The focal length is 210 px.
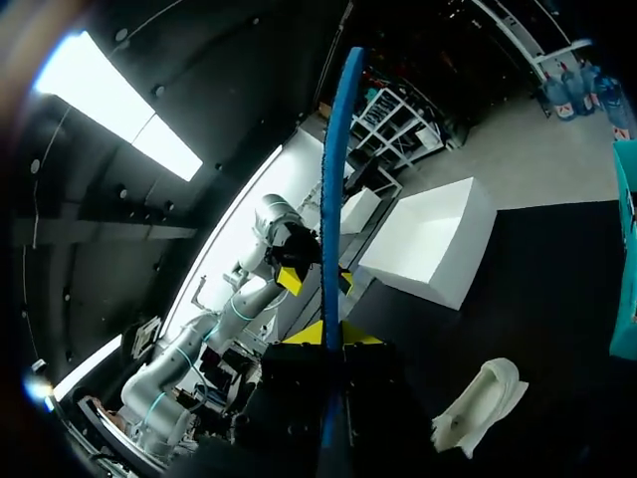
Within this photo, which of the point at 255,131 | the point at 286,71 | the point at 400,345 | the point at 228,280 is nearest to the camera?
the point at 400,345

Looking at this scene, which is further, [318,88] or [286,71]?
[318,88]

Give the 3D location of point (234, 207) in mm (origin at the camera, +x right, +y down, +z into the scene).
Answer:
(-2235, -844, 4289)

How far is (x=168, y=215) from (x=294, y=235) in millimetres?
4216

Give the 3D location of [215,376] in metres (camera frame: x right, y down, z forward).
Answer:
(-2.559, 2.853, 3.330)

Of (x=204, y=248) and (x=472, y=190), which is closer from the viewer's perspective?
(x=472, y=190)

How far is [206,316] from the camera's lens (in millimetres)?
616

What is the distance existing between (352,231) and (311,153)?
393.3cm

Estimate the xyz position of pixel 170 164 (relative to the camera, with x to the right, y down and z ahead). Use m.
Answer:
(-1.525, -0.751, 1.408)

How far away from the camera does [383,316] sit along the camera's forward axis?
2.160 feet

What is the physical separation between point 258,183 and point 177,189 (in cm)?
194.7

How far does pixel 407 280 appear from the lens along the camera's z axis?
468mm

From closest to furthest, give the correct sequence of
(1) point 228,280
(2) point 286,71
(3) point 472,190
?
(3) point 472,190 → (1) point 228,280 → (2) point 286,71

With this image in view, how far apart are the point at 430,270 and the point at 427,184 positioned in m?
2.598

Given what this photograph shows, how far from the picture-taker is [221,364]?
3.834 m

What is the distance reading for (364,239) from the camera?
1292 millimetres

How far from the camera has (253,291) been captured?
22.61 inches

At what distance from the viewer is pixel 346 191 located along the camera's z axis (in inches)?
139.40

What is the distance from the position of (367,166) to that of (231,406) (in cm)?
375.7

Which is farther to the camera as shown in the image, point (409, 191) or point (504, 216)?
point (409, 191)

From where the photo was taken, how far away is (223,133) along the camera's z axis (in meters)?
3.249

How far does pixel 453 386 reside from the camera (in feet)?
0.963

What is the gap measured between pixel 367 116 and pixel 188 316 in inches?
235.92
